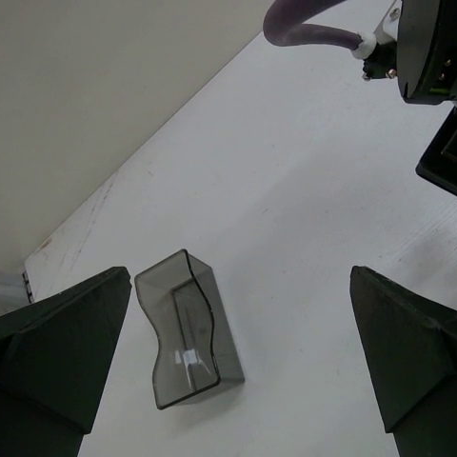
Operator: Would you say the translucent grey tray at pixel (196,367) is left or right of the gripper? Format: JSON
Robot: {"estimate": "left"}
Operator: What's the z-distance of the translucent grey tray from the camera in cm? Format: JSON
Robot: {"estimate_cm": 45.0}
